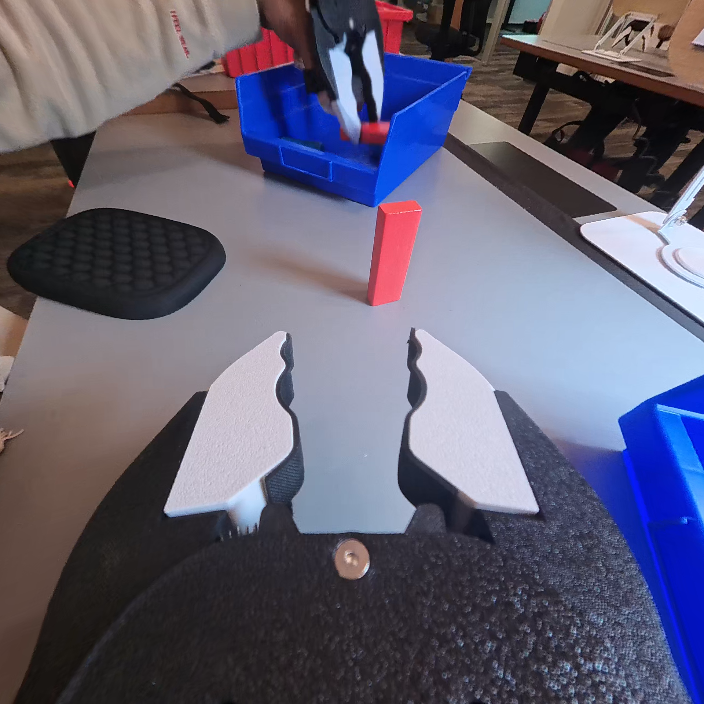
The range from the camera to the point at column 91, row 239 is 0.29 m.
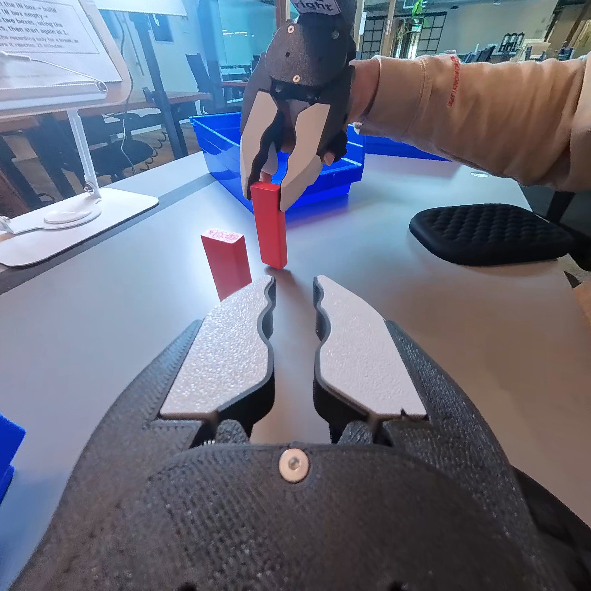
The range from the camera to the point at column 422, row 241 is 0.33 m.
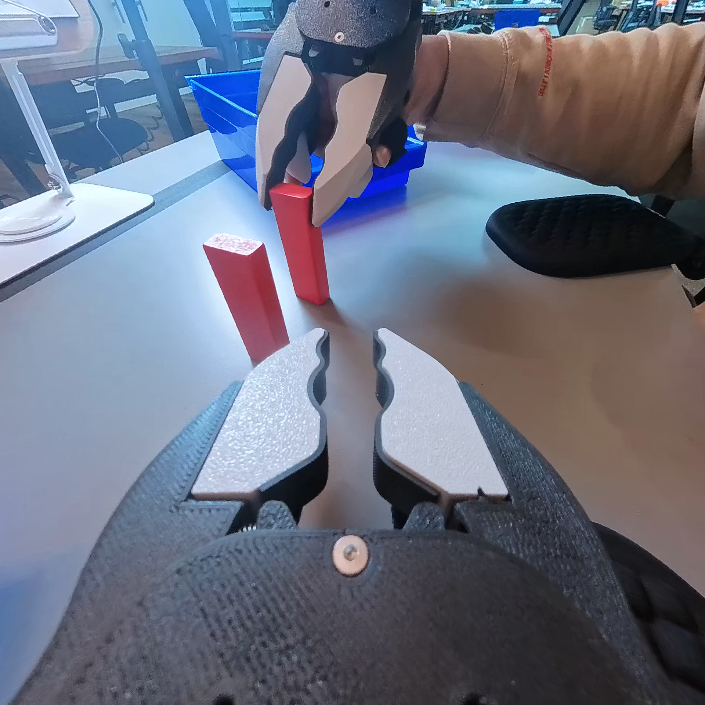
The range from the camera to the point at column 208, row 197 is 0.40 m.
